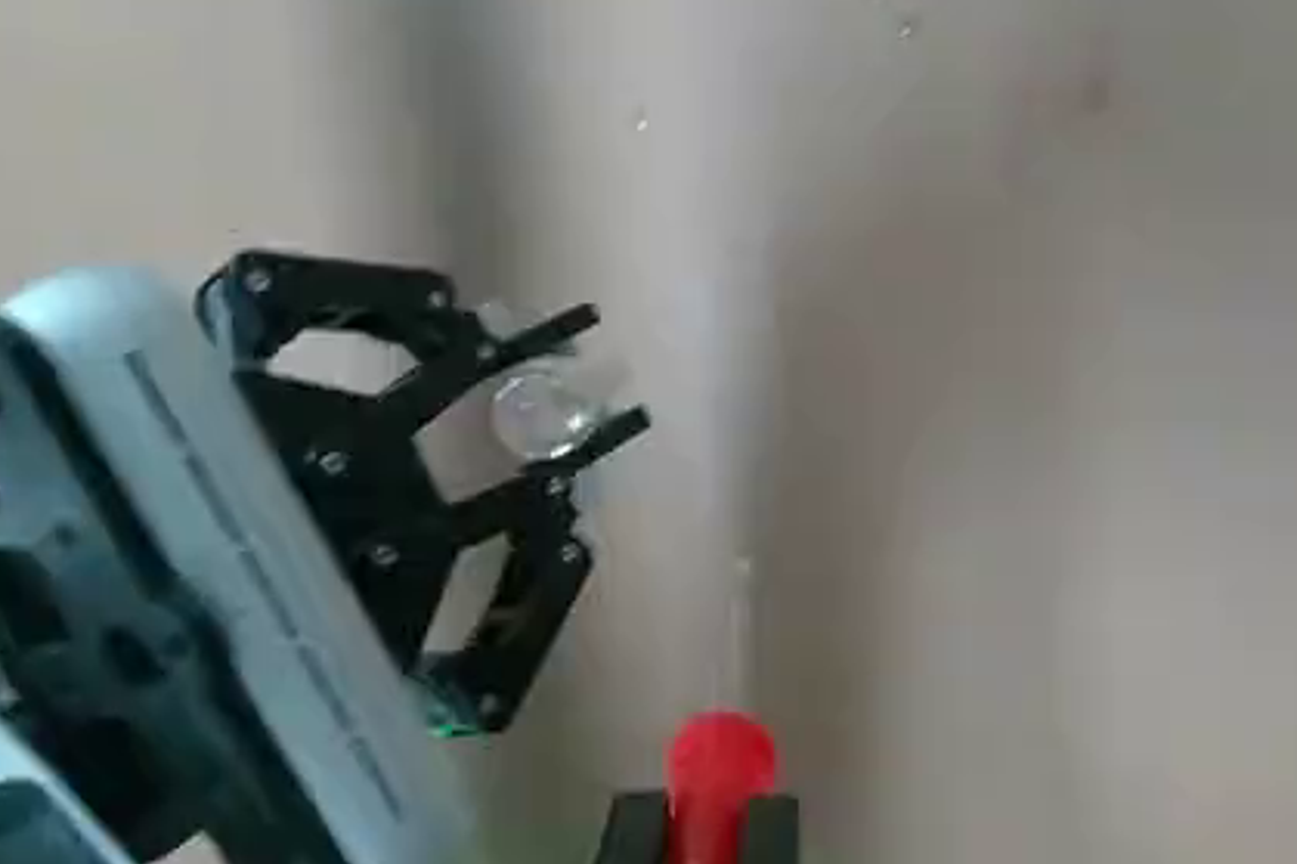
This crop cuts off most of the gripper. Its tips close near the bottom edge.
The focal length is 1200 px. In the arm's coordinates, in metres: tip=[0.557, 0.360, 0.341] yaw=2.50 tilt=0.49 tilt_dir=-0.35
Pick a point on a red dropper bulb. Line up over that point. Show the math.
Red dropper bulb: at (722, 766)
Going straight down, the gripper lands at: (1173, 376)
Offset right in the picture ~ 0.000 m
Offset up in the picture ~ 0.010 m (measured parallel to the ground, though from here the point appears below the landing spot)
Picture right, in the arm's axes = (cos(yaw), sin(yaw)) = (cos(2.50), sin(2.50)) = (-0.801, 0.598)
Picture up, in the arm's axes = (-sin(yaw), cos(yaw)) = (-0.598, -0.801)
Move = offset right * picture right + offset up * picture up = 0.000 * (-0.801, 0.598) + 0.010 * (-0.598, -0.801) = (-0.006, -0.008) m
Target = tip + move = (0.557, 0.360) + (-0.006, -0.008) = (0.551, 0.352) m
Distance to move = sqrt((-0.006)**2 + (-0.008)**2) = 0.010 m
Lined up to begin with (within 0.02 m)? 0.010 < 0.02, so yes
